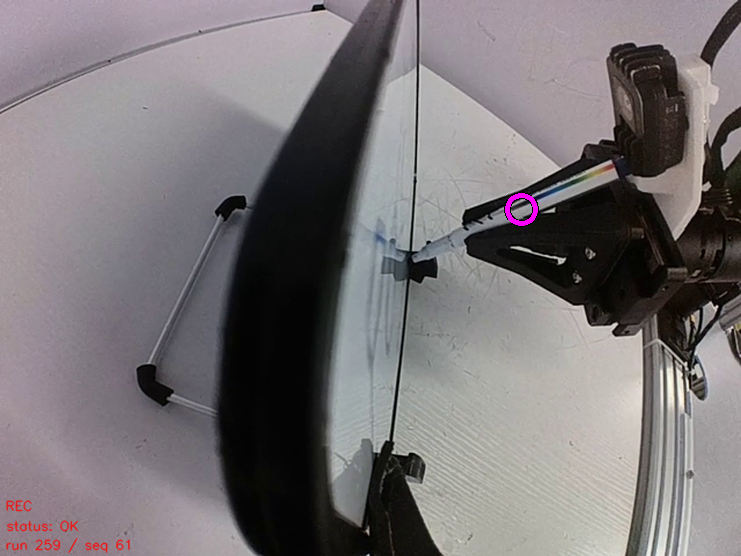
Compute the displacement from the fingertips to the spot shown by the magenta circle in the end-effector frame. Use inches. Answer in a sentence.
Your fingertips get to the spot shown by the magenta circle if you move the hand 3.2 inches right, 1.3 inches up and 4.9 inches forward.

